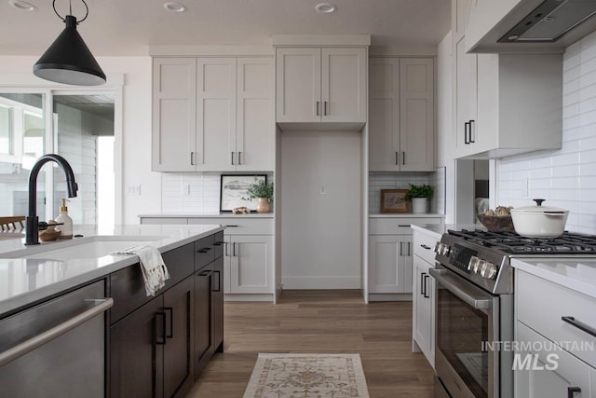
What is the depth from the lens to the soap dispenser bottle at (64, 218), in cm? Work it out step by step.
Edge pixels: (62, 199), (66, 238)
Actual size across the view ≈ 18.3 cm
Apparent size = √((66 - 62)² + (238 - 199)²) = 39 px
Focal length ≈ 390 px
Depth = focal length · actual size / apparent size = 390 · 18.3 / 39 = 183.0 cm
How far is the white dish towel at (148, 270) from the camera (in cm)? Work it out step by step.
Edge pixels: (116, 250), (153, 296)
Actual size across the view ≈ 21.9 cm
Apparent size = √((153 - 116)² + (296 - 250)²) = 59 px
Depth = focal length · actual size / apparent size = 390 · 21.9 / 59 = 144.8 cm
